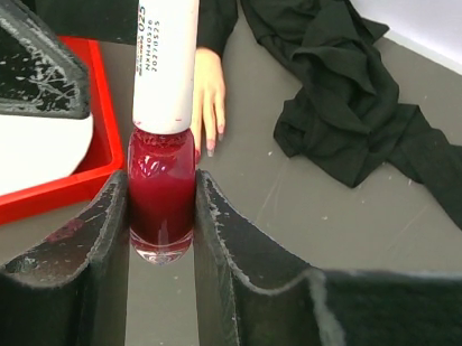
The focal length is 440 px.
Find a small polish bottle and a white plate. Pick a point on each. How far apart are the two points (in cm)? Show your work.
Small polish bottle: at (162, 152), depth ≈ 11.8 cm
White plate: at (0, 155), depth ≈ 62.2 cm
Difference in the image plane ≈ 24.8 cm
Depth difference = 62.2 − 11.8 = 50.4 cm
Straight-line distance = √(difference in the image plane² + depth difference²) = √(24.8² + 50.4²) = 56.2 cm
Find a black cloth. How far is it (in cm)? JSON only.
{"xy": [344, 121], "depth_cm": 55.7}
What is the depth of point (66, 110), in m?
0.117
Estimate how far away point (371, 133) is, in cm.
56.5
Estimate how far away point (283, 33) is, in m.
0.708
